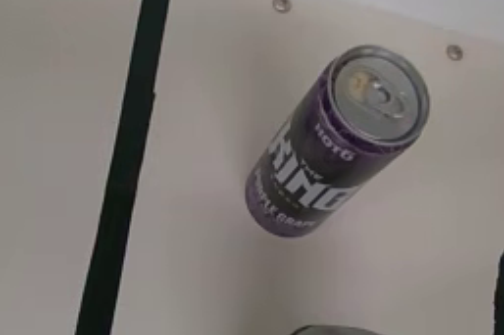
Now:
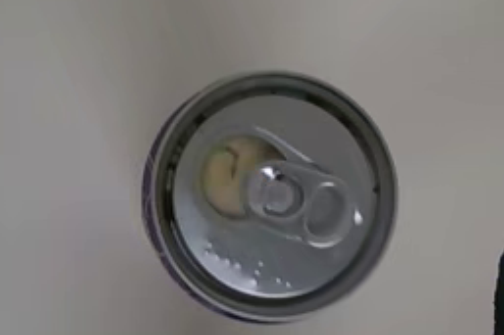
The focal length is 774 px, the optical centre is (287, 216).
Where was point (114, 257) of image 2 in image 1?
[226, 218]
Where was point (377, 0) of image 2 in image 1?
hidden
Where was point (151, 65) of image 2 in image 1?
[253, 113]
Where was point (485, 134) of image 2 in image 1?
[446, 178]
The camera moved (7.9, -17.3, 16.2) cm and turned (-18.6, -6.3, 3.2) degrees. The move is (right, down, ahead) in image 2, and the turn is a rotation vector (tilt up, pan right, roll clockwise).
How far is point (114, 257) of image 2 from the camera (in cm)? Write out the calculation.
Same point in image 1: (226, 218)
Lens distortion: small
With the camera's turn undone = (226, 218) rotated by (18.6, 6.3, -3.2) degrees = (304, -41)
Disparity in y = -41 - 257 = -298 px
Pixels from centre = -41 - 216 = -257 px
Depth = (focal length * move down - pixels from centre * move ahead) / disparity = (774 * (-17.3) - (-257) * 16.2) / (-298) = (-13390.2 - (-4163.4)) / (-298) = -9226.8 / (-298) = 31.0 cm
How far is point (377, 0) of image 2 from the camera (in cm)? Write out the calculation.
Same point in image 1: hidden, so can't triangulate
Depth ~ 33.1 cm
